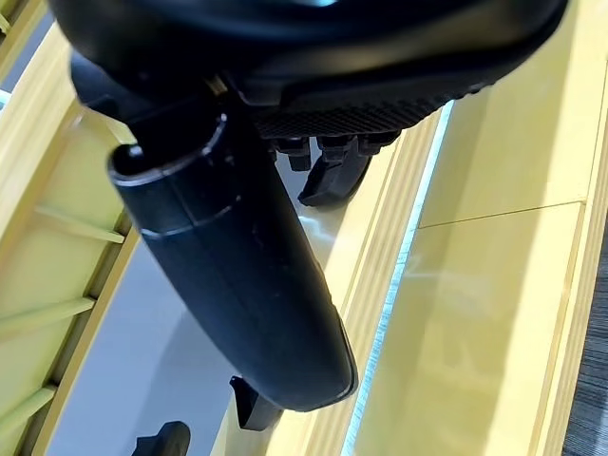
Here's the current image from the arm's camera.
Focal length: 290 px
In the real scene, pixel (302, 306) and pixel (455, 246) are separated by 78 centimeters, point to point.
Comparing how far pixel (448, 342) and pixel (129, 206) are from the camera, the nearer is pixel (129, 206).
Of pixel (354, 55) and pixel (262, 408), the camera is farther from pixel (262, 408).
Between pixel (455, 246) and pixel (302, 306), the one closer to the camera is pixel (302, 306).
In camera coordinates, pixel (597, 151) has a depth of 53 centimeters.
